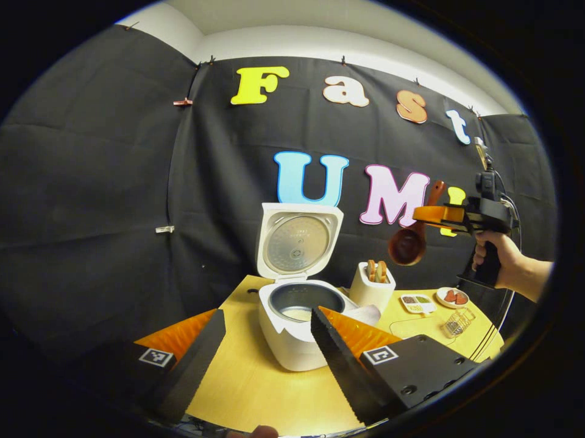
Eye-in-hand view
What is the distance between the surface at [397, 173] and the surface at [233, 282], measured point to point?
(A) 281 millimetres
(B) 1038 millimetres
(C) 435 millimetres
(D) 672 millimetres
B
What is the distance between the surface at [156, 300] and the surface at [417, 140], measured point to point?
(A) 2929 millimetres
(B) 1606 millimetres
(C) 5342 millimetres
B
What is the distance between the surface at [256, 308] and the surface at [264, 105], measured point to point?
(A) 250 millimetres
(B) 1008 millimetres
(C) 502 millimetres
B
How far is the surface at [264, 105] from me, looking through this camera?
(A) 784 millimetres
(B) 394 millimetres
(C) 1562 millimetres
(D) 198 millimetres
A
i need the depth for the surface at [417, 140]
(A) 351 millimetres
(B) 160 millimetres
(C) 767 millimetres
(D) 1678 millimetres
C
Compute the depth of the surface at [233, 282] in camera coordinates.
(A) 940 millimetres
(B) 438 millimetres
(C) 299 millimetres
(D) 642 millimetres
A
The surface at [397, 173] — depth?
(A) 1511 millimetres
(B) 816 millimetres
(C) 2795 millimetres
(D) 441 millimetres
B
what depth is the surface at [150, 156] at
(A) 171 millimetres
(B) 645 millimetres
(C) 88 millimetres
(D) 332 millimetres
B
